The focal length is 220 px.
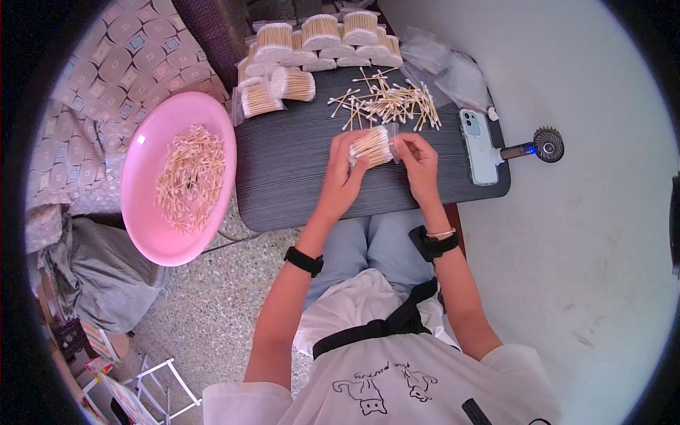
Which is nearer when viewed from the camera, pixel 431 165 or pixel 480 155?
pixel 431 165

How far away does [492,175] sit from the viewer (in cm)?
39.1

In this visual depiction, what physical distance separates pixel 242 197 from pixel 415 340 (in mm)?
396

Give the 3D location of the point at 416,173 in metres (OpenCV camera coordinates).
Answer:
(0.096, -0.081, 0.328)

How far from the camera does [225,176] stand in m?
0.296

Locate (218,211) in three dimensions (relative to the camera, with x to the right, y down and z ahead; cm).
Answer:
(-22.3, -2.2, 30.2)

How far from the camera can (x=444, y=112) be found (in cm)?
37.7

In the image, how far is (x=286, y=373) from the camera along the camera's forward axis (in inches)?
9.06

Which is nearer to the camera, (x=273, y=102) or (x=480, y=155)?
(x=273, y=102)

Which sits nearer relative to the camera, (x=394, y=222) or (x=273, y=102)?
(x=273, y=102)

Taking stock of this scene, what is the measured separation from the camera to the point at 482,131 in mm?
381

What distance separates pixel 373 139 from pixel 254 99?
0.222 meters

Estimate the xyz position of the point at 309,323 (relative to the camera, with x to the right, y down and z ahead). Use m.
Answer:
(-0.091, 0.190, 0.384)

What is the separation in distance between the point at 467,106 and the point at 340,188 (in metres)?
0.343

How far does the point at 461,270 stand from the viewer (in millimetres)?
318

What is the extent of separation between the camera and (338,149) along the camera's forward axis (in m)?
0.299

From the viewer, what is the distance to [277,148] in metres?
0.346

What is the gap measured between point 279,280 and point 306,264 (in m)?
0.051

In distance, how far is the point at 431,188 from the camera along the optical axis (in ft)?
1.095

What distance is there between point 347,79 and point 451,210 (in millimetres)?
624

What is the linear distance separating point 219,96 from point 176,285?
937 millimetres
